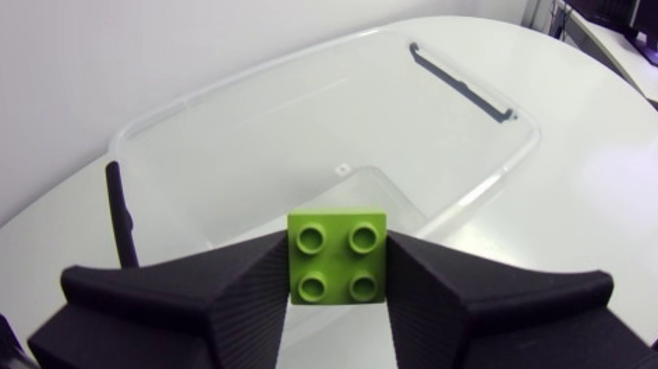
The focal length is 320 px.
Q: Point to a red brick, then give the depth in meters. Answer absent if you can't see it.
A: absent
